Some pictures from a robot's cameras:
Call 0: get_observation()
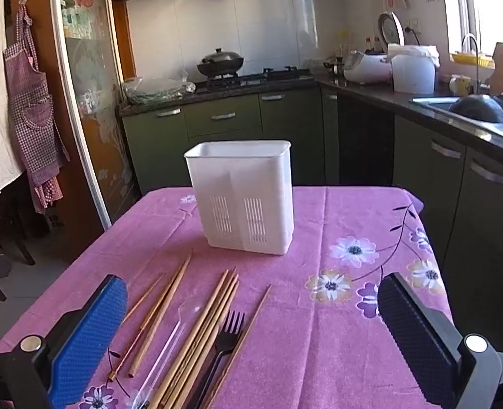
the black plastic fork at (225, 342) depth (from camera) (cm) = 32
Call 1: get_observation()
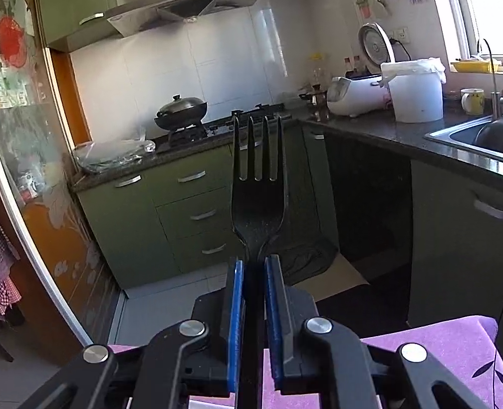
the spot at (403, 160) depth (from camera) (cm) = 81
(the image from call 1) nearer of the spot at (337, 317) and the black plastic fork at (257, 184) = black plastic fork at (257, 184)
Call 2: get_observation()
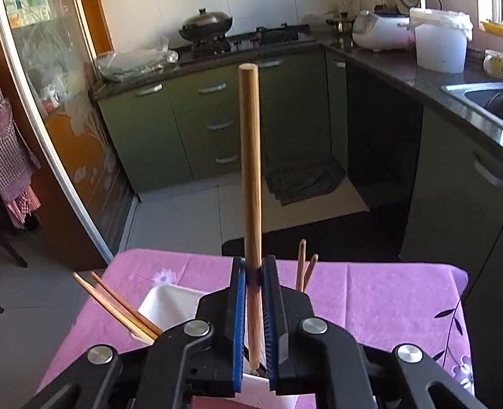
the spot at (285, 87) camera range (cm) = 159
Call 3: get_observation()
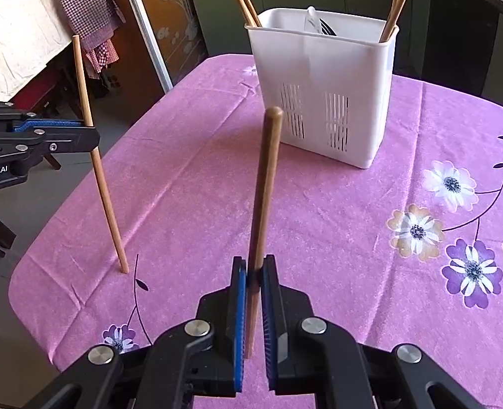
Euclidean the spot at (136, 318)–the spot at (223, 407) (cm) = 12
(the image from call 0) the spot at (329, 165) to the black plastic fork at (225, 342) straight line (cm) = 179
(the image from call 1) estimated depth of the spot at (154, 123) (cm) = 195
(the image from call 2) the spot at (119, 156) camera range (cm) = 171
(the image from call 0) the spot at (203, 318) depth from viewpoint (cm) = 36
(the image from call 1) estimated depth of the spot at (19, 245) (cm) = 95
